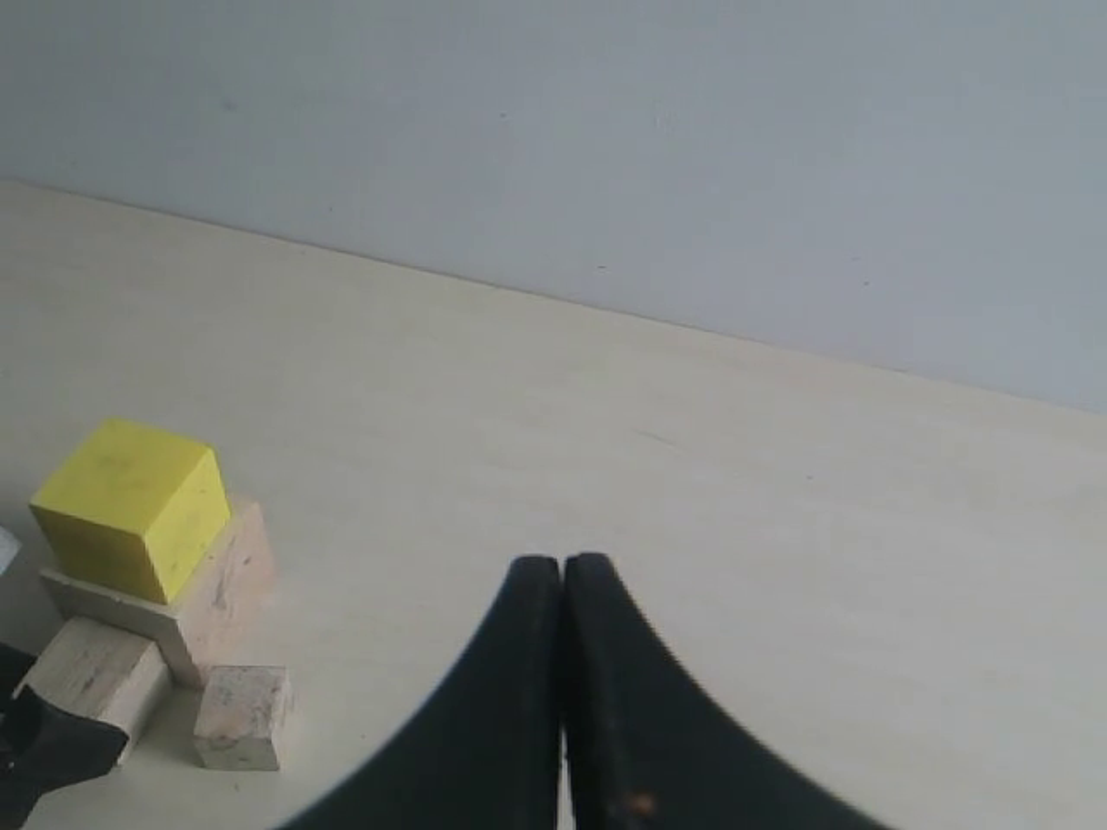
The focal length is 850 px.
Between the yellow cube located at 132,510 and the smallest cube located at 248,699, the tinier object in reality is the smallest cube.
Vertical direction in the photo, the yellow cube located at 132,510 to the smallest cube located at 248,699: down.
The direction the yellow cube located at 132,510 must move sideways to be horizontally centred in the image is right.
